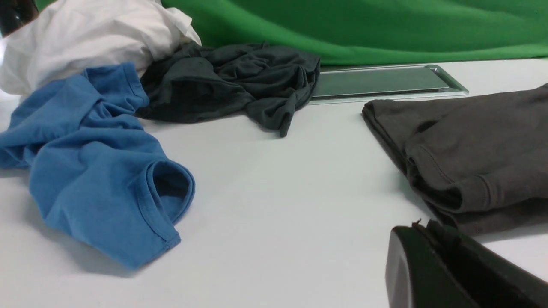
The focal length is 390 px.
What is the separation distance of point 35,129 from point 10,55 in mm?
192

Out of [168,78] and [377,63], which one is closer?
[168,78]

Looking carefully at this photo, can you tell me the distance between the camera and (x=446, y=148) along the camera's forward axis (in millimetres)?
389

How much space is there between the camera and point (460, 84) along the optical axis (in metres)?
0.570

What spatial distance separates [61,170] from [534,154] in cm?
44.0

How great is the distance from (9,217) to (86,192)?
9.3 centimetres

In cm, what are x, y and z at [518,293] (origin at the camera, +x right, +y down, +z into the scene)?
(5.3, 2.9, 8.4)

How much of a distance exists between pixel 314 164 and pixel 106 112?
236 millimetres

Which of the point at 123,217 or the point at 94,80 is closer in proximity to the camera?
the point at 123,217

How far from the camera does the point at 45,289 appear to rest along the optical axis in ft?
0.948

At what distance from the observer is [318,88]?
1.865 feet

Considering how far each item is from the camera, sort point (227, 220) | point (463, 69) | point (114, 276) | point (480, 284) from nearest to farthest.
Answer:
point (480, 284) < point (114, 276) < point (227, 220) < point (463, 69)

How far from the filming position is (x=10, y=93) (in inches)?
21.19

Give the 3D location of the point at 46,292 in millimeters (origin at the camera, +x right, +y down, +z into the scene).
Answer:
(-170, 99, 287)

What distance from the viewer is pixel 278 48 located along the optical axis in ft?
1.806

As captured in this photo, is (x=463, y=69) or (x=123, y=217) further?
(x=463, y=69)

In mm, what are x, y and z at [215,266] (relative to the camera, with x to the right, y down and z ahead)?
(-47, 85, 304)

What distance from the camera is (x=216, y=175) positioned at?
40.1 centimetres

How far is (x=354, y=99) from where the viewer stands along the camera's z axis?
539mm

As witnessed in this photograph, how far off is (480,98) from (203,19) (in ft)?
1.330

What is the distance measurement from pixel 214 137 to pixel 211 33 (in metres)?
0.208

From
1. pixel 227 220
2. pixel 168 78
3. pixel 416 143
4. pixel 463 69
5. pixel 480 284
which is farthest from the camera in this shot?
pixel 463 69

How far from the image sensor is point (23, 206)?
369 mm
